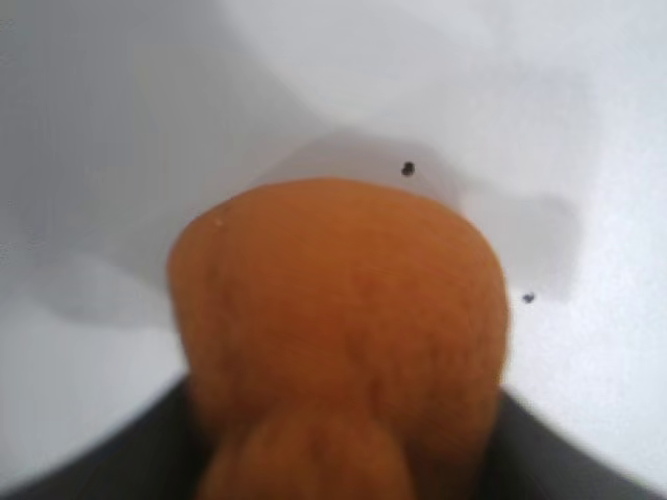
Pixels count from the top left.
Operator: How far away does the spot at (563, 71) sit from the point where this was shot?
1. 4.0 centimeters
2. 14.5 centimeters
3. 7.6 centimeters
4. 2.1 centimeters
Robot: 2. 14.5 centimeters
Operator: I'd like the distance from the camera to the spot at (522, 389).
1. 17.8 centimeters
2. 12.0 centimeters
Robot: 1. 17.8 centimeters
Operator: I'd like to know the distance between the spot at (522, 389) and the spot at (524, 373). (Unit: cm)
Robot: 0.6 centimeters
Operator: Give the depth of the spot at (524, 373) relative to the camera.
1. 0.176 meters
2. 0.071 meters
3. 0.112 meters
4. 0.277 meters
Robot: 1. 0.176 meters
